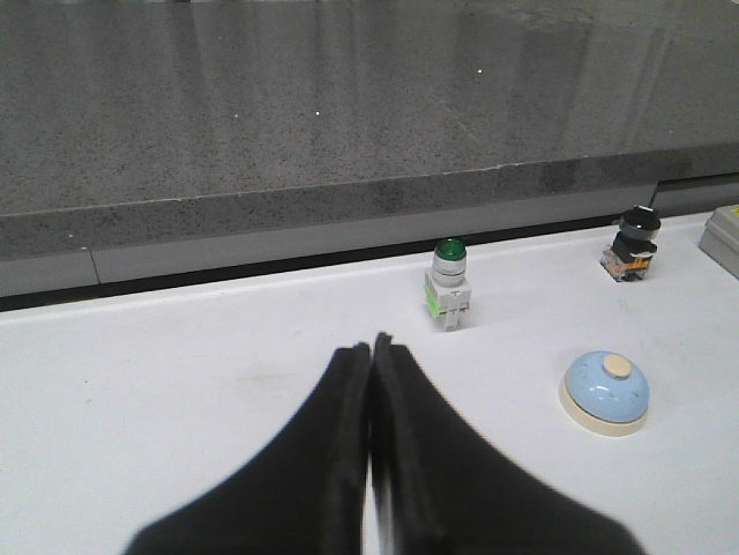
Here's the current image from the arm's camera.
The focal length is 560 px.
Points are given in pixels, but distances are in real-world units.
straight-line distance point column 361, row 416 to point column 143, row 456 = 347 mm
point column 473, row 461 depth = 74 mm
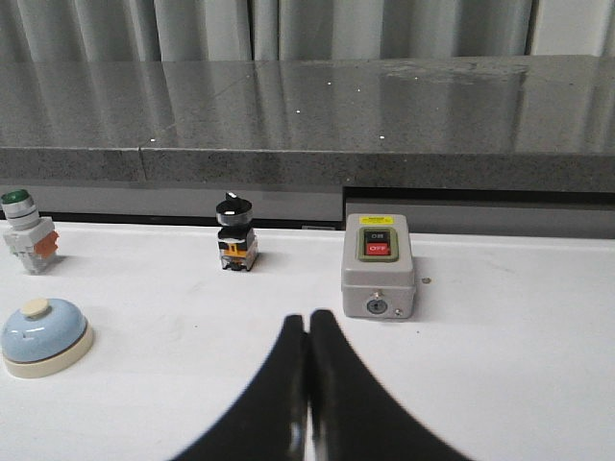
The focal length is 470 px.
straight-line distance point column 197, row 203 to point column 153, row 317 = 175 mm
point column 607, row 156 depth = 448 mm
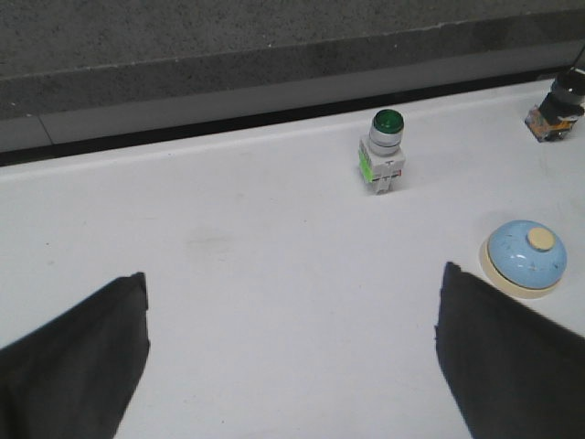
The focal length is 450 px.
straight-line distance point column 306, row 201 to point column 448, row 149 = 163 mm
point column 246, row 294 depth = 356 mm
